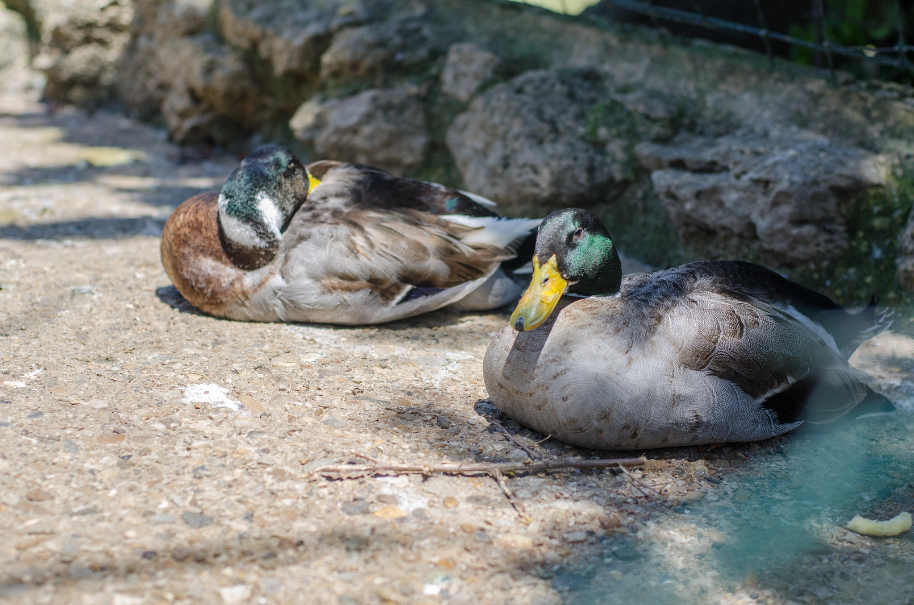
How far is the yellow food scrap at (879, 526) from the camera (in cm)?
228.7
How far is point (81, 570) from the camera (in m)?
1.864
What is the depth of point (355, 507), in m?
2.227
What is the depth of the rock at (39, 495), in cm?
212.9
